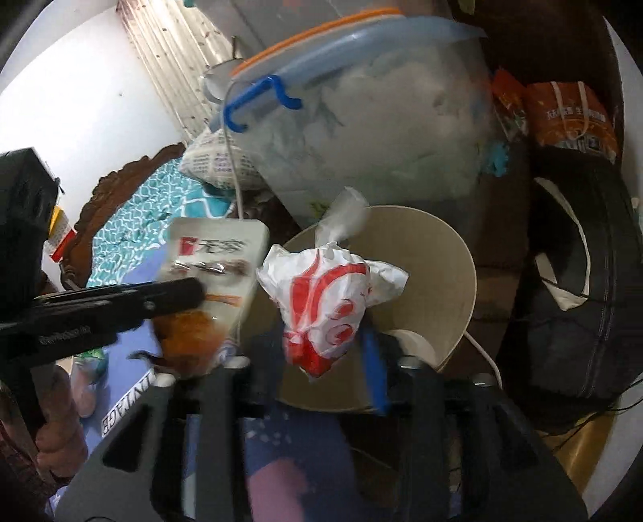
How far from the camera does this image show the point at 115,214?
5.169 ft

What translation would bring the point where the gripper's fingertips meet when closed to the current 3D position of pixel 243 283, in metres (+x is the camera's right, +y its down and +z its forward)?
(-0.051, -0.020, 0.023)

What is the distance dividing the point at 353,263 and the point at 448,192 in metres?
0.233

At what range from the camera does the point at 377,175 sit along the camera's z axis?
0.961 feet

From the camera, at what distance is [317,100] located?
242 millimetres

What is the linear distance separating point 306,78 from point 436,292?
0.810 ft

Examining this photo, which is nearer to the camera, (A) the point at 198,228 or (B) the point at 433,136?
(A) the point at 198,228

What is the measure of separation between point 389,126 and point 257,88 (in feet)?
0.522

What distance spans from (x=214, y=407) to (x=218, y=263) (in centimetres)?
11.4

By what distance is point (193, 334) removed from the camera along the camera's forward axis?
13.0 centimetres

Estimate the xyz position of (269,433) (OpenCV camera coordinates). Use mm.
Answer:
(-32, 108, 121)

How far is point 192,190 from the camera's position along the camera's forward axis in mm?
742

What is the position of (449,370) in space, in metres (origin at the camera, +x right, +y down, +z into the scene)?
(0.177, 0.155, 0.286)

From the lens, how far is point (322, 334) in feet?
0.307

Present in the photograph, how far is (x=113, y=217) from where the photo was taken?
1.551 metres

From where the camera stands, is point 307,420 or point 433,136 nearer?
point 307,420

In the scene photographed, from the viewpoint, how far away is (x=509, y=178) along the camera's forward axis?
0.471 meters

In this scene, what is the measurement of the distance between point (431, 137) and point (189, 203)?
0.688 m

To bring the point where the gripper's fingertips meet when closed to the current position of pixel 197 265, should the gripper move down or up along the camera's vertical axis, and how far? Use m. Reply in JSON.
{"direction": "up", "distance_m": 0.032}

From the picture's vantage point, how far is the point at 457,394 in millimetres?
64

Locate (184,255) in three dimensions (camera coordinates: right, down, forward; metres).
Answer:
(-0.097, -0.002, 0.157)

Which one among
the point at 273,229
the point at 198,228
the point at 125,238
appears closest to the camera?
the point at 198,228

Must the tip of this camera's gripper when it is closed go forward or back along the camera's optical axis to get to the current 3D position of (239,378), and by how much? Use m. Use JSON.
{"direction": "back", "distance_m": 0.057}

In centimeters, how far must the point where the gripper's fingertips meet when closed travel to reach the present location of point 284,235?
49.7

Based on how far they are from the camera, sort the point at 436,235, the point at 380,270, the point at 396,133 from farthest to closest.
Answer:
the point at 396,133, the point at 436,235, the point at 380,270

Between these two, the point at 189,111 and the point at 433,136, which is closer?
the point at 433,136

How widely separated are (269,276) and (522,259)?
43.9 cm
